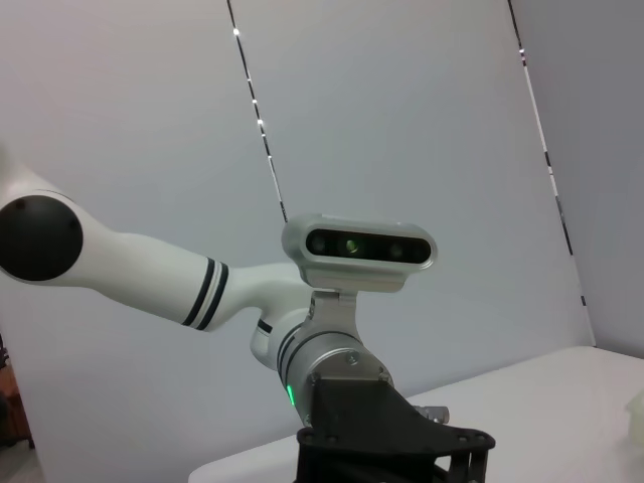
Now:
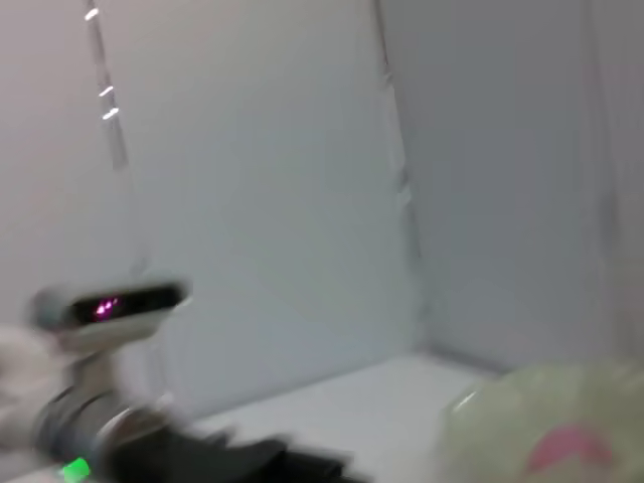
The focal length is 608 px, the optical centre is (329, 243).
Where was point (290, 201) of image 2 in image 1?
[435, 201]
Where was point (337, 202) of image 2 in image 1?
[484, 198]
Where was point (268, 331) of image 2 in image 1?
[420, 330]
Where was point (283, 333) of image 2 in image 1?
[435, 332]
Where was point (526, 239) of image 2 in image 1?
out of view
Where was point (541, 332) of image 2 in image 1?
out of view
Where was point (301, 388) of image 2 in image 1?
[457, 387]
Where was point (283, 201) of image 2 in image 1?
[428, 201]
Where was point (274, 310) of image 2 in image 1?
[425, 309]
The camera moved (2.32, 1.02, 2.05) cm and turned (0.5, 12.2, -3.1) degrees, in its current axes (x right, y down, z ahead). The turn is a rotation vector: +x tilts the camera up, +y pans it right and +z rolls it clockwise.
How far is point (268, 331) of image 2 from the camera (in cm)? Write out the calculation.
Same point in image 1: (420, 330)
Lens distortion: small
Without the rotation = (420, 330) rotated by (-0.5, -12.2, 3.1) degrees = (285, 336)
Disparity in x = 285 - 268 = 17 px
Pixels from centre = 285 - 329 = -44 px
Depth = (focal length * move right - pixels from centre * move ahead) / disparity = (608 * 2.32 - (-44) * 2.05) / 17 = (1410.56 - (-90.2)) / 17 = 1500.76 / 17 = 88.3 cm
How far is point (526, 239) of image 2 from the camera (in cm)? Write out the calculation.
Same point in image 1: out of view, so can't triangulate
Estimated depth ~ 70.0 cm
